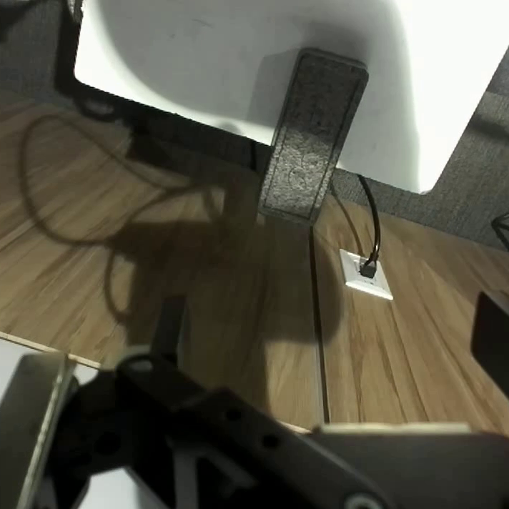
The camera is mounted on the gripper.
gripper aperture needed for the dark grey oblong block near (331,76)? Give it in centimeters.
5.1 centimeters

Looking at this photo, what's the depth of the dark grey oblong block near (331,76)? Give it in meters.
0.380 meters

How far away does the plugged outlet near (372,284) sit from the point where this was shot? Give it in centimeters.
91.2 centimeters

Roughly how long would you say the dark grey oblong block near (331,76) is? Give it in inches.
5.1 inches

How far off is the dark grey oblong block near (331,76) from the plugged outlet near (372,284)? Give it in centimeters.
58.5 centimeters

